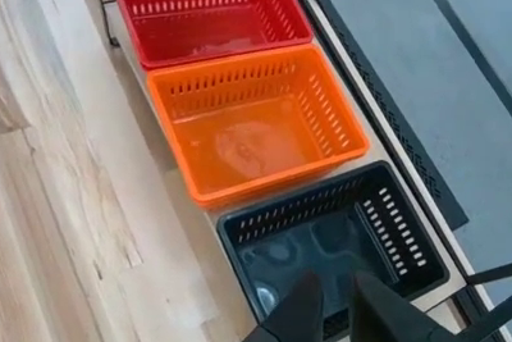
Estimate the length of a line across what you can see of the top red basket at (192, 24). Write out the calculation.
Physical size ≈ 17.9 cm
Edges: (128, 28), (309, 28)
Size in pixels = 309 − 128 = 181 px
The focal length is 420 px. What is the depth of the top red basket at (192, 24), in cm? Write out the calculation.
Distance from the camera = focal length × physical size / size in pixels = 420 × 17.9 / 181 = 41.5 cm
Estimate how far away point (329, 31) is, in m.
0.528
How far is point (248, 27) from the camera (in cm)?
43.4
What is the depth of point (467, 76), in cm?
187.5
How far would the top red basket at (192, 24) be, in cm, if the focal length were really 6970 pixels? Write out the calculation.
Distance from the camera = focal length × physical size / size in pixels = 6970 × 17.9 / 181 = 689.3 cm
